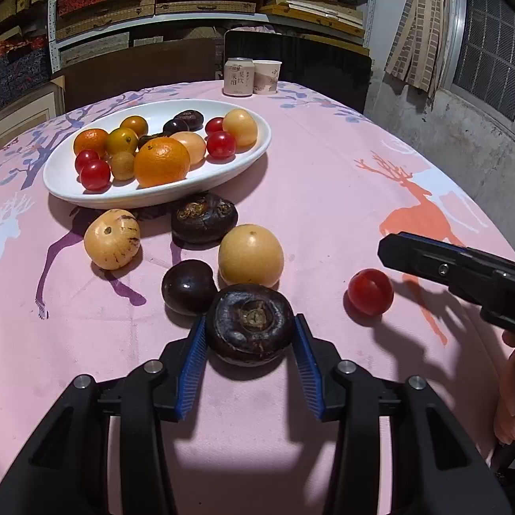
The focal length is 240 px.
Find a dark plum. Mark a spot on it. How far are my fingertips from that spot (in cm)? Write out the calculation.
Where the fingertips would meet: at (248, 324), depth ≈ 13.1 cm
Dark plum: at (188, 287), depth ≈ 12.3 cm
Ahead = object depth − fingertip depth = 12.3 − 13.1 = -0.8 cm
Right of the fingertips ≈ -3.1 cm
Down from the fingertips ≈ -2.1 cm
Distance = √(ahead² + right² + down²) = √((-0.8)² + (-3.1)² + (-2.1)²) = 3.8 cm
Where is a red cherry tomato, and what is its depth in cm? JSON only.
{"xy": [370, 291], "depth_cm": 12.8}
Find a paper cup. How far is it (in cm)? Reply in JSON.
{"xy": [267, 76], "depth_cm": 42.9}
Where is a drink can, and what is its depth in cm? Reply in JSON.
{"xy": [239, 76], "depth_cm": 40.2}
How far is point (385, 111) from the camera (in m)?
1.241
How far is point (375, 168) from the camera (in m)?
0.274
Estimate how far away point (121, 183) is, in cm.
20.0
